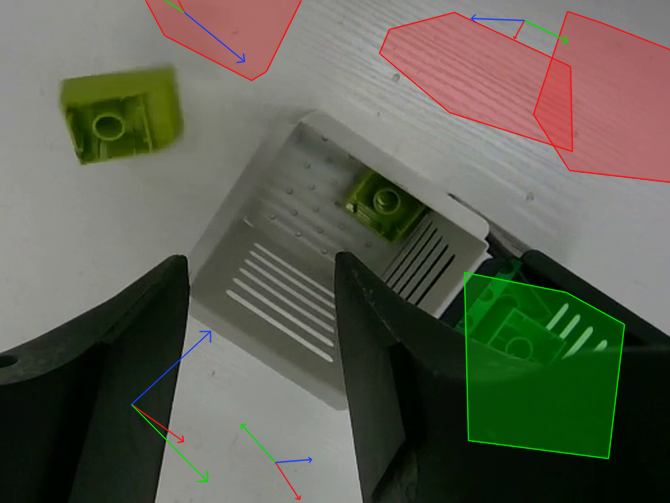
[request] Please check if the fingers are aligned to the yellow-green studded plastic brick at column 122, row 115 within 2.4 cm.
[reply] No.
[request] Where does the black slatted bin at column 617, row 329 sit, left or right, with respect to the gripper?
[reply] right
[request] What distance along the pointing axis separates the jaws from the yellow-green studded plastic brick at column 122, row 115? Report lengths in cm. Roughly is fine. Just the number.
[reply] 8
